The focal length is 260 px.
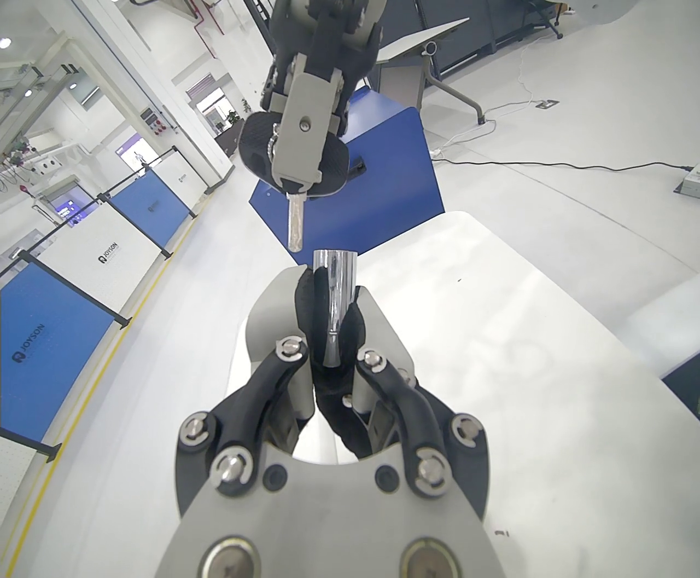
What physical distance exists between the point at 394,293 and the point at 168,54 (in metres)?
7.025

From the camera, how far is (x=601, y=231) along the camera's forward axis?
99.9cm

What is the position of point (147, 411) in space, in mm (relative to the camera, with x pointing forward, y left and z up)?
(1667, 1240, -775)

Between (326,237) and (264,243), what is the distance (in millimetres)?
2039

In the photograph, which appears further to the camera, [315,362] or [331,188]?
[331,188]

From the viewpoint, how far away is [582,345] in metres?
0.290

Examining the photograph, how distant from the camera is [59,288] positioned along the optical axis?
8.299 feet

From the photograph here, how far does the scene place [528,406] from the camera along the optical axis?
0.916 ft

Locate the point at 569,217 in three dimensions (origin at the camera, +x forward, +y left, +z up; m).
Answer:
(1.118, -1.053, 0.345)

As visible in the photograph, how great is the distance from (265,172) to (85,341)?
3640 millimetres

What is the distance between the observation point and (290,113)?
4.51 inches

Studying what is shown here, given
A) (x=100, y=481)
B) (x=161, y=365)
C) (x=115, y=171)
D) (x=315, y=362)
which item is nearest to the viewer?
(x=315, y=362)

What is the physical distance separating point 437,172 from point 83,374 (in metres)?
3.782

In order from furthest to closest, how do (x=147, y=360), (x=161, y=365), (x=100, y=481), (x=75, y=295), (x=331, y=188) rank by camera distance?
(x=75, y=295)
(x=147, y=360)
(x=161, y=365)
(x=100, y=481)
(x=331, y=188)

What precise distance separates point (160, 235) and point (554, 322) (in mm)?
4906

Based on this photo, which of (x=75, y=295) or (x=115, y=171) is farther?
(x=115, y=171)

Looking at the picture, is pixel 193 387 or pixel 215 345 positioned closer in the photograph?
pixel 193 387

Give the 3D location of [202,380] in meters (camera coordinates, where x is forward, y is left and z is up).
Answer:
(1.615, 0.829, -0.536)

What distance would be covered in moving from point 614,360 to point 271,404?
37.5cm

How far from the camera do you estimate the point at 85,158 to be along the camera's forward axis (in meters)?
4.392

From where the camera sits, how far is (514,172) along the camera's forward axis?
1494mm

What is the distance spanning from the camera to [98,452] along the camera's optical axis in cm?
164.3

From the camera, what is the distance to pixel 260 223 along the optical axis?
301.8cm
